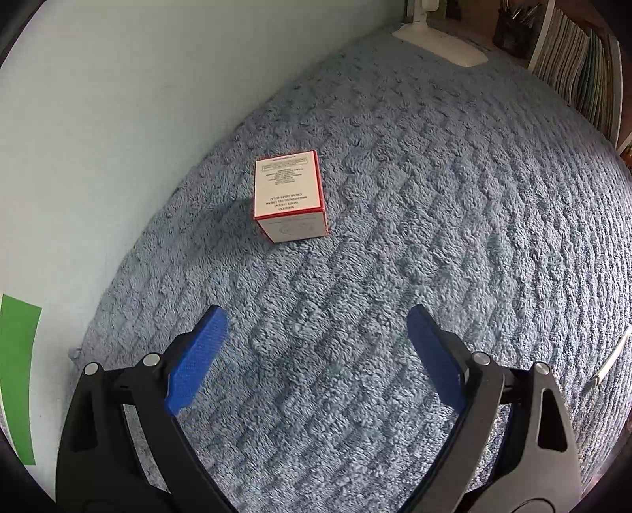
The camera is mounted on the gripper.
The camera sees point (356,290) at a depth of 16.2 cm.
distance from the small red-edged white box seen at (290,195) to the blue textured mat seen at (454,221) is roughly 12.3 cm
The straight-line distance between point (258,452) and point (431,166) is 27.4 cm.
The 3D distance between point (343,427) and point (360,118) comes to 26.5 cm.
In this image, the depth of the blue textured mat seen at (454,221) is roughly 16.4 cm.
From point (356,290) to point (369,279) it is 1.2 cm.
